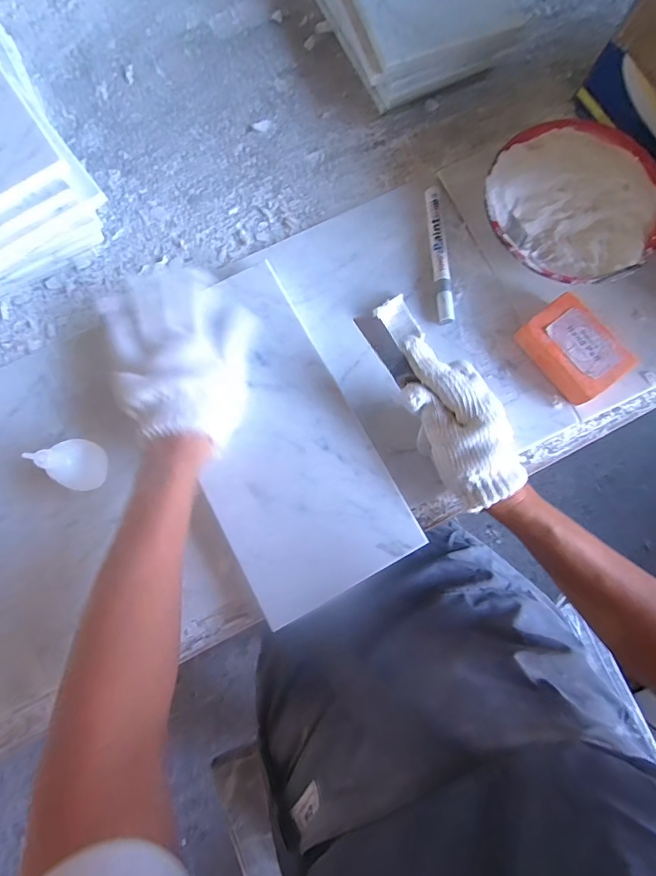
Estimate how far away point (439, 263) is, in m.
0.43
